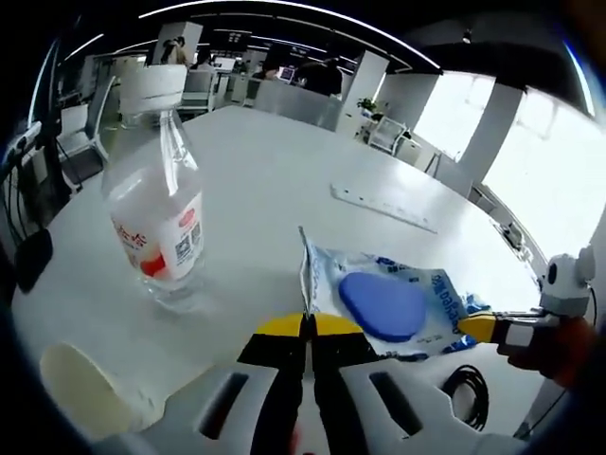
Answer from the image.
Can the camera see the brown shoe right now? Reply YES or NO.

NO

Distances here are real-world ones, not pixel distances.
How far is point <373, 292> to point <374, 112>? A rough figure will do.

3695 mm

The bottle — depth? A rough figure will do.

68 mm

